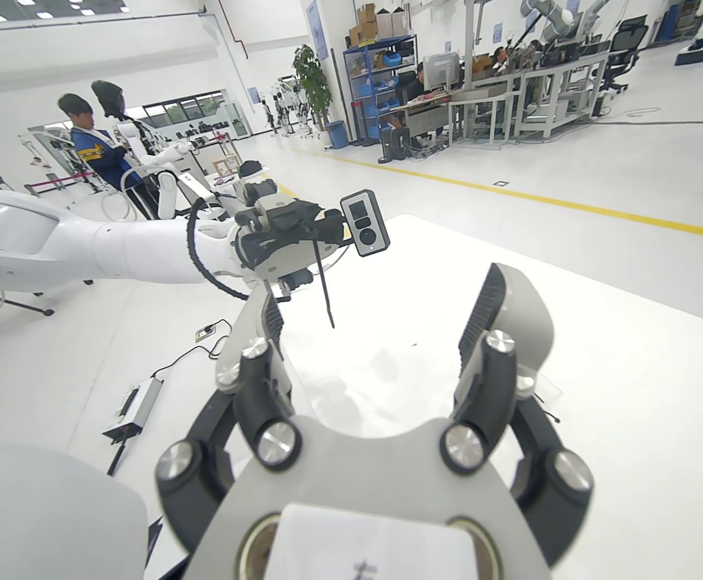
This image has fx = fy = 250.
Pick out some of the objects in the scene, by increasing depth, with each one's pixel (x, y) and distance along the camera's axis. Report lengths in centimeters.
1. white power supply box: [129, 419]; 112.5 cm
2. metal workbench: [551, 84]; 301.8 cm
3. black office chair: [626, 42]; 348.3 cm
4. cardboard box: [480, 63]; 352.9 cm
5. computer monitor: [439, 69]; 355.2 cm
6. cardboard box: [364, 33]; 383.8 cm
7. cardboard box: [384, 18]; 384.8 cm
8. cardboard box: [399, 17]; 392.1 cm
9. blue metal shelf: [388, 43]; 395.1 cm
10. blue plastic bin: [391, 59]; 406.3 cm
11. green potted plant: [306, 63]; 444.1 cm
12. blue trash bin: [336, 130]; 491.5 cm

